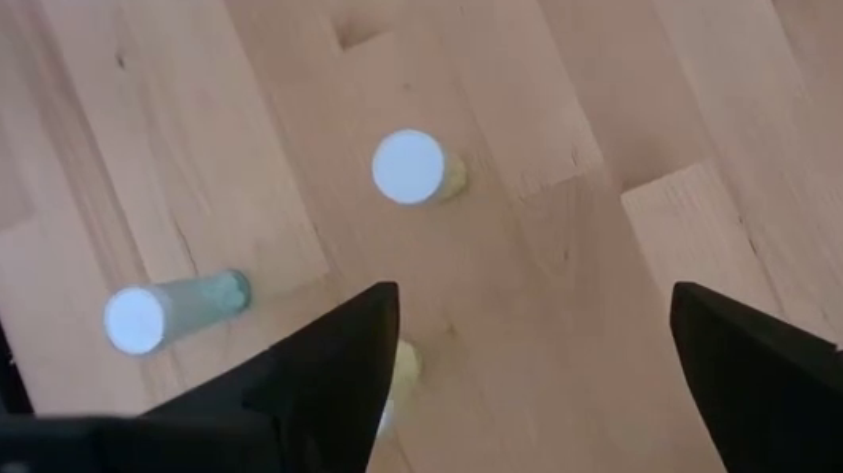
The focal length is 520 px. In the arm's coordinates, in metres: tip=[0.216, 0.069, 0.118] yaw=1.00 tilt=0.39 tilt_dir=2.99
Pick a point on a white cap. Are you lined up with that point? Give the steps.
White cap: at (408, 162)
Going straight down, the gripper lands at: (563, 253)
Error right in the picture ~ -0.052 m
Error up in the picture ~ 0.037 m
Picture right, in the arm's axes = (cos(yaw), sin(yaw)) = (cos(1.00), sin(1.00)) = (0.540, 0.841)
Picture up, in the arm's axes = (-sin(yaw), cos(yaw)) = (-0.841, 0.540)
Move = error right * picture right + error up * picture up = -0.052 * (0.540, 0.841) + 0.037 * (-0.841, 0.540) = (-0.059, -0.024) m
Goal = tip + move = (0.216, 0.069) + (-0.059, -0.024) = (0.157, 0.045) m
Distance to move = sqrt((-0.059)**2 + (-0.024)**2) = 0.064 m
Lined up (within 0.02 m)? 0.064 >= 0.02, so no
